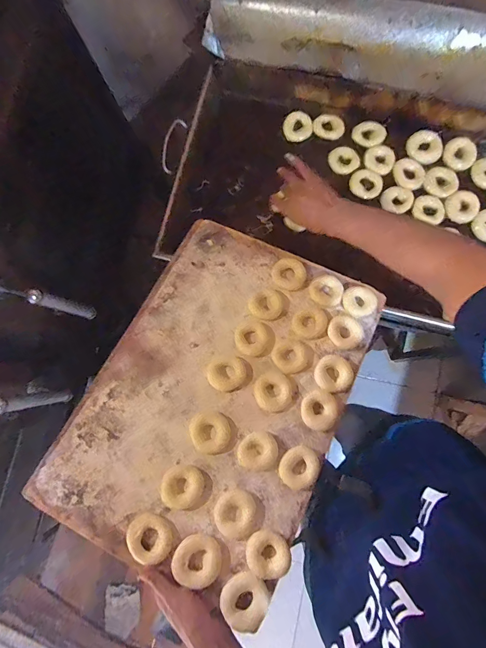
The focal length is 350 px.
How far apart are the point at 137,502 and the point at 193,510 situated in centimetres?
9.4

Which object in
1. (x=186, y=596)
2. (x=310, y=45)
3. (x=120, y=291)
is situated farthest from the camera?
(x=120, y=291)

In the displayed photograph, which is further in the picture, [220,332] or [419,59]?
[419,59]

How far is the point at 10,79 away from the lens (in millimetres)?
584

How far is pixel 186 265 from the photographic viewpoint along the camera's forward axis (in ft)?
2.35

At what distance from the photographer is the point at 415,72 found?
750 millimetres

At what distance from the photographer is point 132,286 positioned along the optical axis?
97.2cm

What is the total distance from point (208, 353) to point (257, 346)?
0.09 m

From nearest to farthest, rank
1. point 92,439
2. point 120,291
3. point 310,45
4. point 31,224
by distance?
point 92,439 → point 31,224 → point 310,45 → point 120,291

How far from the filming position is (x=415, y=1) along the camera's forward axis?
2.208ft

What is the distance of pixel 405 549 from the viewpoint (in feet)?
1.18

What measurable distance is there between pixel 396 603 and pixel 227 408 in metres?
0.37

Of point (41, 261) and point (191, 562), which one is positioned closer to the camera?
point (191, 562)

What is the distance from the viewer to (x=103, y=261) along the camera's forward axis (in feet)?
2.93

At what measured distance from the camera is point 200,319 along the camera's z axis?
672mm

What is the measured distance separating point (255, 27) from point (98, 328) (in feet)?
2.56

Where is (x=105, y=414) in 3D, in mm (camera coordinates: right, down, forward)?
(-246, 161, 621)

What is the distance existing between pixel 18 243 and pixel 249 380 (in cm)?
49.6

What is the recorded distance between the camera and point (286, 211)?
2.246ft

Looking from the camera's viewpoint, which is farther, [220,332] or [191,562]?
[220,332]

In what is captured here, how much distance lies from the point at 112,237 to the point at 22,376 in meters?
0.40

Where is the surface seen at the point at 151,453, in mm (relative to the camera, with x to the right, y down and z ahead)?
(-157, 223, 599)

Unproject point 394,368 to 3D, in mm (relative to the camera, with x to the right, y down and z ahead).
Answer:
(657, 193, 1508)
